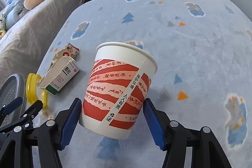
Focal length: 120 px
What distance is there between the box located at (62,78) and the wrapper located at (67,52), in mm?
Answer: 69 mm
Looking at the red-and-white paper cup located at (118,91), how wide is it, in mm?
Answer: 55 mm
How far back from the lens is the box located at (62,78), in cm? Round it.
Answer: 21 cm
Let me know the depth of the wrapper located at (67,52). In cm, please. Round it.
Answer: 26 cm
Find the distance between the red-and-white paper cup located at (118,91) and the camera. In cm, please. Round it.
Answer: 9 cm
